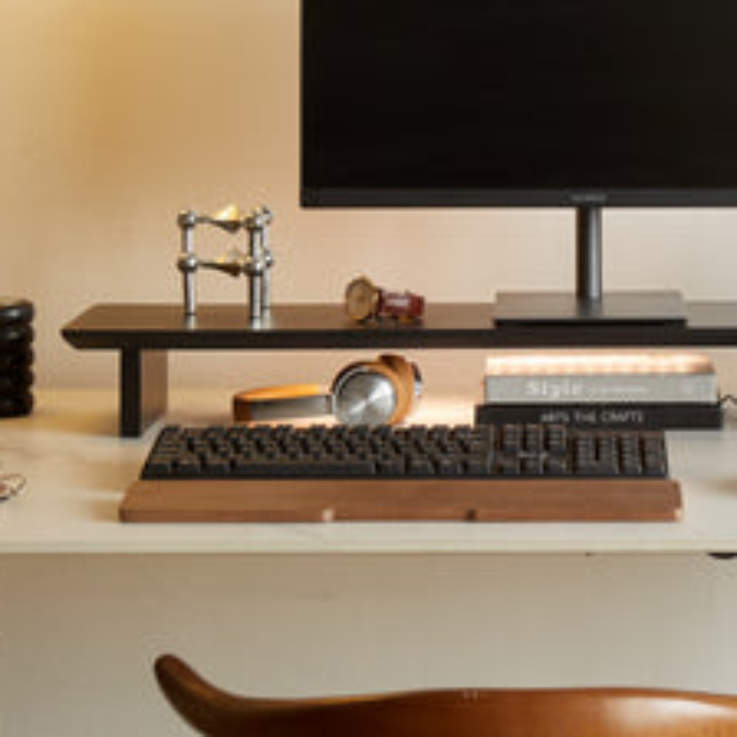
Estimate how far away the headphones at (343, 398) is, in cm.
216.4
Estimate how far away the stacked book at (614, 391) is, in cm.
217.0
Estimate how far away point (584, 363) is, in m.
2.219
